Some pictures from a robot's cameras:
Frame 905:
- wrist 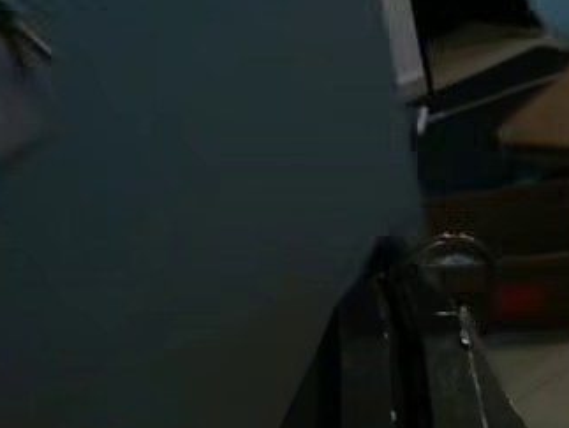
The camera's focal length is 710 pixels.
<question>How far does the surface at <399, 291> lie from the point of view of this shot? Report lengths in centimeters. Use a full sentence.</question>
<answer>Measured from the camera, the surface at <399, 291> is 9.8 centimeters away.</answer>
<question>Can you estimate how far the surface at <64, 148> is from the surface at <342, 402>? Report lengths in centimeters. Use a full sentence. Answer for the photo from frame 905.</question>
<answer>The vector from the surface at <342, 402> to the surface at <64, 148> has a length of 45.1 centimeters.</answer>
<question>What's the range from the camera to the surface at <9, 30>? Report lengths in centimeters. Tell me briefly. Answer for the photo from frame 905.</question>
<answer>The surface at <9, 30> sits 45.8 centimeters from the camera.</answer>
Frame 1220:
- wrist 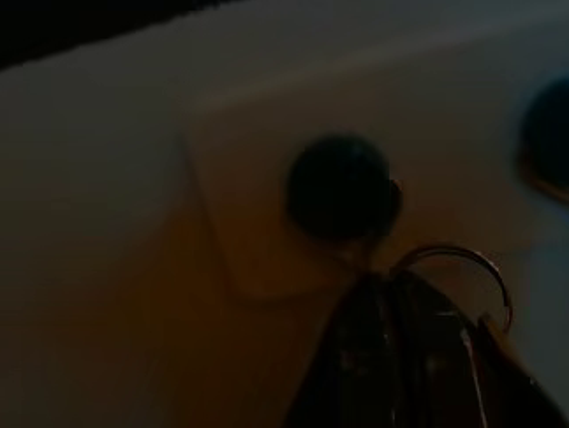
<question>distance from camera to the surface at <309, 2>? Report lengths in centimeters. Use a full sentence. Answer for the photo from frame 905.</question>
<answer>Looking through the camera, the surface at <309, 2> is about 55.0 centimeters away.</answer>
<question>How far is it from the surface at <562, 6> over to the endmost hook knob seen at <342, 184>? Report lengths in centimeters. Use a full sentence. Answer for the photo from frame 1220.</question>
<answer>The distance from the surface at <562, 6> to the endmost hook knob seen at <342, 184> is 5.3 centimeters.</answer>
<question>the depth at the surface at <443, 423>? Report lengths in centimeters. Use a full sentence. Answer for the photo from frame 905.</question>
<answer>From the lens, the surface at <443, 423> is about 7.5 centimeters away.</answer>
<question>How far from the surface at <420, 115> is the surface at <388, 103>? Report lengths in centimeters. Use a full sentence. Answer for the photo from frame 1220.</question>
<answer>From the surface at <388, 103> to the surface at <420, 115> it is 0.7 centimeters.</answer>
